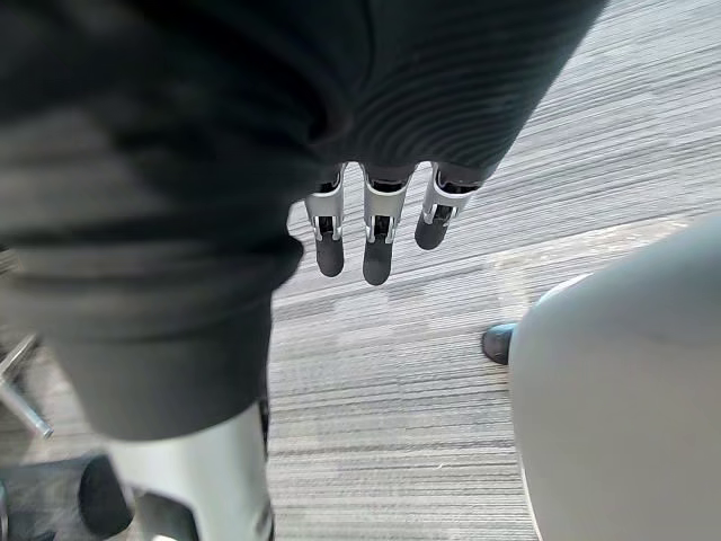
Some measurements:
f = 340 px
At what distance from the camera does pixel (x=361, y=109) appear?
Maybe 6.1 centimeters.

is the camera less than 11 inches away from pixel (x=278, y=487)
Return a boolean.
False

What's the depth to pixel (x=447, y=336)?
53.5 centimeters, roughly.

